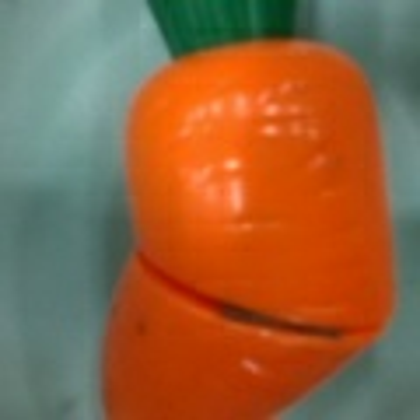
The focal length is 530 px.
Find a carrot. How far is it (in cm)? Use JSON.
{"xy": [264, 264], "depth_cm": 5.9}
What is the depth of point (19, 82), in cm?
9.5
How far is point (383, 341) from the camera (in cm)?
10.0
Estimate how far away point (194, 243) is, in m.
0.061
